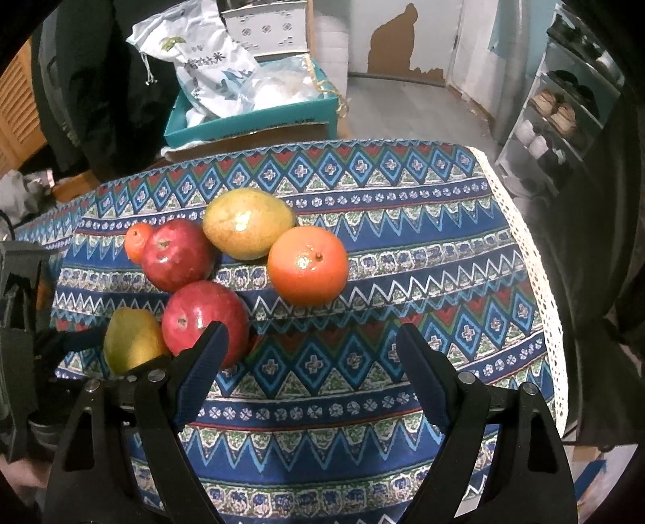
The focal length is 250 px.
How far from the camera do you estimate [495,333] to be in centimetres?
18.4

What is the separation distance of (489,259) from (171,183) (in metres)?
0.387

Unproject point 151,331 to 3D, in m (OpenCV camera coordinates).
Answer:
(-0.126, 0.056, 0.161)

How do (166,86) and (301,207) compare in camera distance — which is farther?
(166,86)

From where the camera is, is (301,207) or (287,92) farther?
(287,92)

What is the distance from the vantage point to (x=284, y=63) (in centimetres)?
35.4

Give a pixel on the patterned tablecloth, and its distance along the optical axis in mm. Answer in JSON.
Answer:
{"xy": [403, 225], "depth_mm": 253}

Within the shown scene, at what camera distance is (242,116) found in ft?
1.275

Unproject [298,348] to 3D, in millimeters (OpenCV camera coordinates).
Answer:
(-12, 75, 204)

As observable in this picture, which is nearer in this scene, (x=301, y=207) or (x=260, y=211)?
(x=260, y=211)

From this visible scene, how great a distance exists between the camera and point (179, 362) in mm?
76

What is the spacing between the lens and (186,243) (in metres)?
0.192

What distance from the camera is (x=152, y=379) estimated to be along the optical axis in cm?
6.6

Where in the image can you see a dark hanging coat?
(100,81)

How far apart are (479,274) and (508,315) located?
0.054m

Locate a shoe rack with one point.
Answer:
[564,113]

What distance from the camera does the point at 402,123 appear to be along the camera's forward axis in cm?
97.7

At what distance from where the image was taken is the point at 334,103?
40.7 cm

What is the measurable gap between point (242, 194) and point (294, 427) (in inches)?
7.83

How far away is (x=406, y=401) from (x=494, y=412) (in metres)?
0.136
